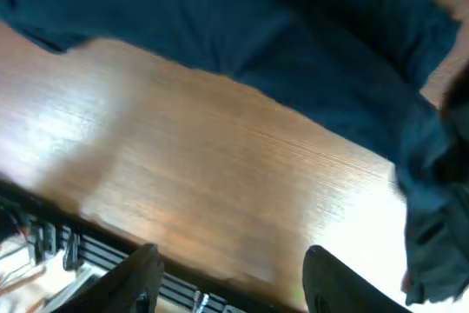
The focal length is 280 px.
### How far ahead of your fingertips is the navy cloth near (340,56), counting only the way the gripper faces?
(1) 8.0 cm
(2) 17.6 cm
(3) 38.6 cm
2

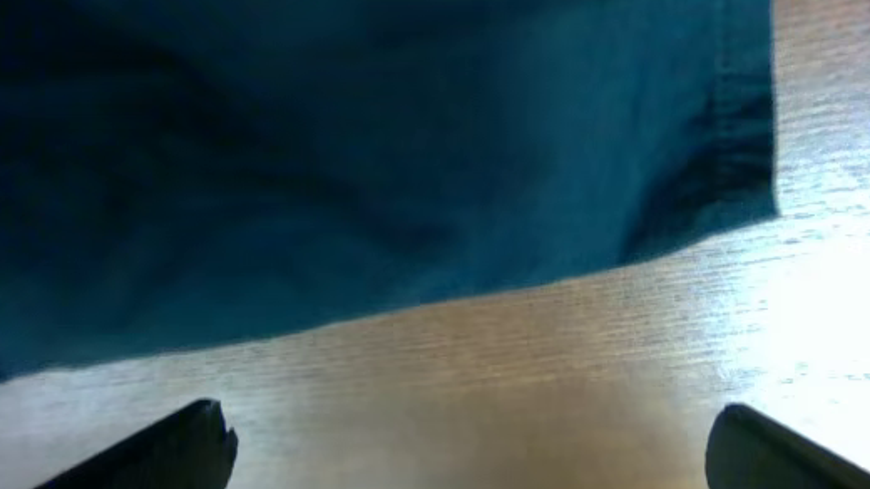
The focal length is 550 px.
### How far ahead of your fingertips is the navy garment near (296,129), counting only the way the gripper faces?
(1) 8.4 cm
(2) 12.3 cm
1

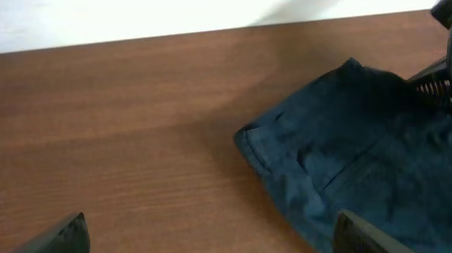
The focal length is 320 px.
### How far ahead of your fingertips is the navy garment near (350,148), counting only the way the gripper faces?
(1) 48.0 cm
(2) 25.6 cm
2

